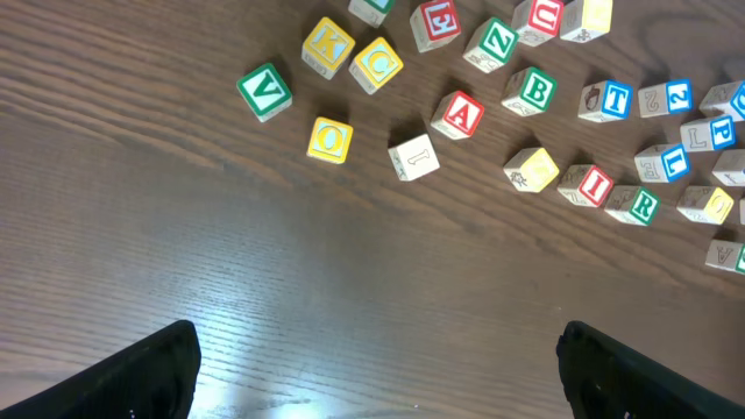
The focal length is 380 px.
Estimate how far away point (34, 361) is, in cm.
28.7
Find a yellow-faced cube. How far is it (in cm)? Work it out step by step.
Location: (376, 65)
Endpoints: (363, 51), (388, 80)
Size in pixels = sqrt((388 - 363)^2 + (80 - 51)^2) = 38 px
True size ≈ 2.9 cm
Distance from the camera = focal length * true size / size in pixels = 380 * 2.9 / 38 = 29.0 cm
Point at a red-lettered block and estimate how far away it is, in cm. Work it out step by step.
Location: (586, 185)
Endpoints: (567, 172), (603, 199)
Size in pixels = sqrt((603 - 567)^2 + (199 - 172)^2) = 45 px
True size ≈ 4.1 cm
Distance from the camera = focal length * true size / size in pixels = 380 * 4.1 / 45 = 34.6 cm
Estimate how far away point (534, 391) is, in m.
0.39
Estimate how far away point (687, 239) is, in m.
0.42
